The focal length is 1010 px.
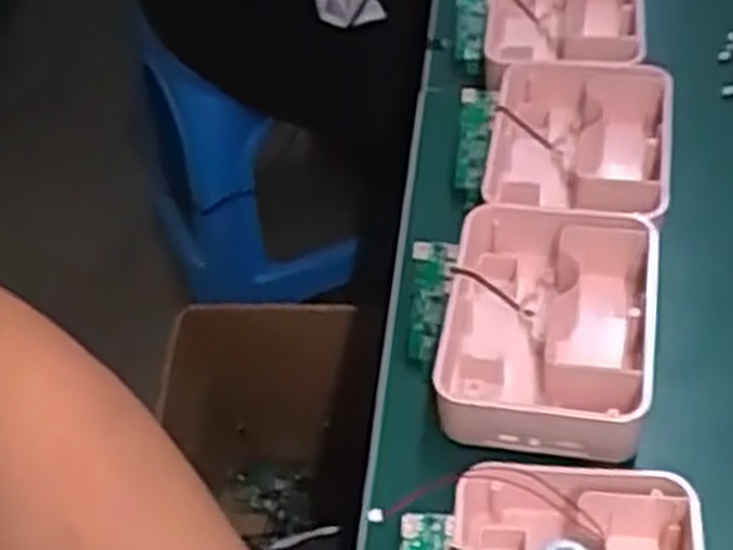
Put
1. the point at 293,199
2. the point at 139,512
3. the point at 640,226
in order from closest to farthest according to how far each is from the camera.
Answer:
the point at 139,512, the point at 640,226, the point at 293,199

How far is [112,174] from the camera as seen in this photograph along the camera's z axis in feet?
6.450

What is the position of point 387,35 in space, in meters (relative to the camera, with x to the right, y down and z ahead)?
(0.021, -0.236, 0.990)

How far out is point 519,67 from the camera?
0.610 meters

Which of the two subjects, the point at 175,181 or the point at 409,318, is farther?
the point at 175,181

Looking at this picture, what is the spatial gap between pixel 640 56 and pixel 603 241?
0.148 m

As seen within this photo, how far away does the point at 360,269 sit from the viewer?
5.584 feet

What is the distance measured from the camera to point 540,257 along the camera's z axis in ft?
1.781

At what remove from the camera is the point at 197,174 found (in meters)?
1.274

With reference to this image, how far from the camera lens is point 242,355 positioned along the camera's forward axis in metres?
1.163

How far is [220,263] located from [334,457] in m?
0.310

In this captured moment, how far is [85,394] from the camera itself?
39.1cm

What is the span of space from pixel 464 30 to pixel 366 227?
3.242 ft

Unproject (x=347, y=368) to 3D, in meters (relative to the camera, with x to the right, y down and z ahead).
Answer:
(-0.021, 0.104, 1.120)

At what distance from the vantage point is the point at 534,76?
61.1cm

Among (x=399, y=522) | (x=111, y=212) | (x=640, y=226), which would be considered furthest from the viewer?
(x=111, y=212)

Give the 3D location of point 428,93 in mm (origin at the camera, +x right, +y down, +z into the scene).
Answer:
(41, -121, 672)

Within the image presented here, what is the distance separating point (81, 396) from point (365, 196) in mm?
1239

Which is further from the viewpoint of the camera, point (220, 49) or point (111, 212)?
point (111, 212)

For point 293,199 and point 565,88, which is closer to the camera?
point 565,88

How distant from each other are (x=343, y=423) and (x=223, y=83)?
413 millimetres

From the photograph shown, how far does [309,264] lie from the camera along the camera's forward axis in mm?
1424

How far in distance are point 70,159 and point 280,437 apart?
38.81 inches
